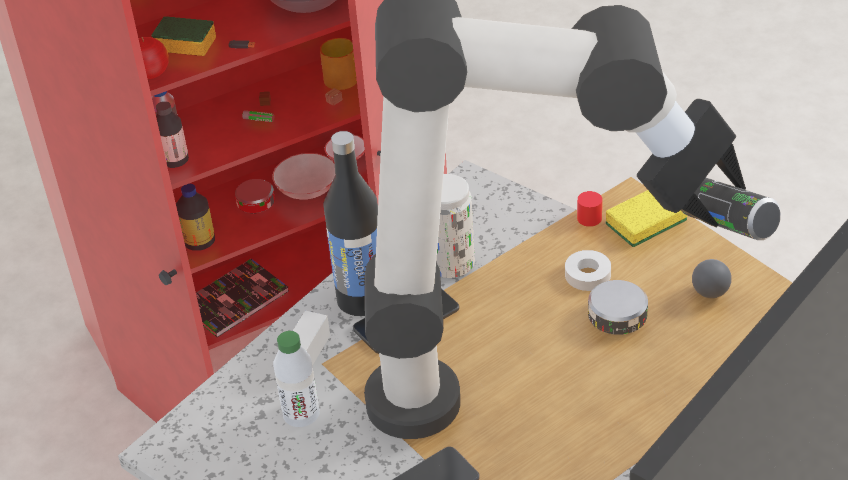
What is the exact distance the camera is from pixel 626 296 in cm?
214.8

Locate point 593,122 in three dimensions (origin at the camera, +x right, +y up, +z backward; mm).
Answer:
(190, 132, -1683)

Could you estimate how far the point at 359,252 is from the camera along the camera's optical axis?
2119mm

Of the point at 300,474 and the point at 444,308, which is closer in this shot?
the point at 300,474

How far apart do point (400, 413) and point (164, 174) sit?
0.716 m

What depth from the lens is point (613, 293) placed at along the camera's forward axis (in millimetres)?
2154

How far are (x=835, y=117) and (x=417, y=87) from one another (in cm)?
242.5

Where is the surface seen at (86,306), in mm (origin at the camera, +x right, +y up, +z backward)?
(-734, -145, -3267)

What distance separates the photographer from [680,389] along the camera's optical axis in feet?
6.745

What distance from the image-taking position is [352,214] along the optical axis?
2076 mm

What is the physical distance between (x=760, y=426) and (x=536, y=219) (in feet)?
3.045

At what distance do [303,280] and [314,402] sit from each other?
57.04 inches

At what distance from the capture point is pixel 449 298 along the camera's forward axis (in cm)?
220.6

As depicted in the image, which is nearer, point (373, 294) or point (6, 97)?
point (373, 294)

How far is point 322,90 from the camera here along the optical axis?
3232 mm

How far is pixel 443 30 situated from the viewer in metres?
1.624

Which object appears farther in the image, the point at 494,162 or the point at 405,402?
the point at 494,162
